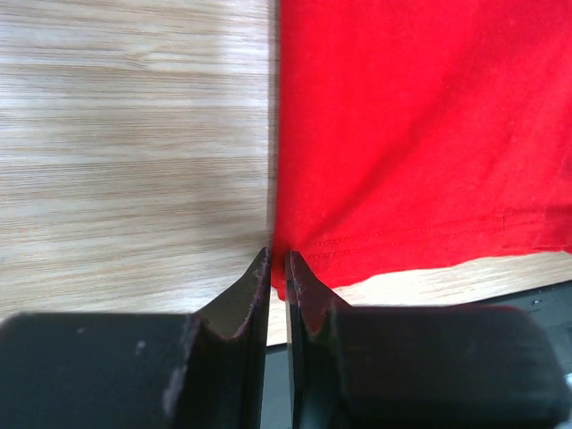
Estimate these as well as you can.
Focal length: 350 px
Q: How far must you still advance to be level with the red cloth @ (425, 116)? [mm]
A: I'd say 41 millimeters.
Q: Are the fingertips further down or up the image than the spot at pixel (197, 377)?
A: In the image, the fingertips appear further up.
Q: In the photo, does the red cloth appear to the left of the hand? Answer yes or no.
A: no
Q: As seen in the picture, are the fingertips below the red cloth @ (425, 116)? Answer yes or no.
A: Yes.
